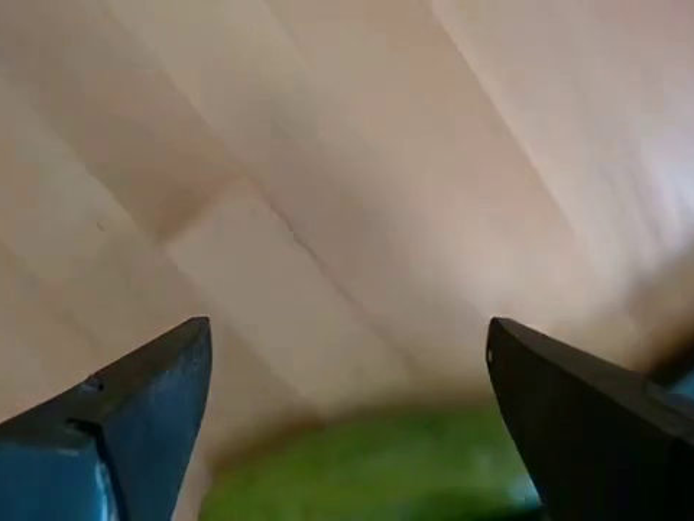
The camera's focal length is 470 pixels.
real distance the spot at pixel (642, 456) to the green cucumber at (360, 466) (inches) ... 6.0
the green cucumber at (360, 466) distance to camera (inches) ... 8.0
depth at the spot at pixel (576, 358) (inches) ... 3.3
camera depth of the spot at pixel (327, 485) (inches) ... 8.0
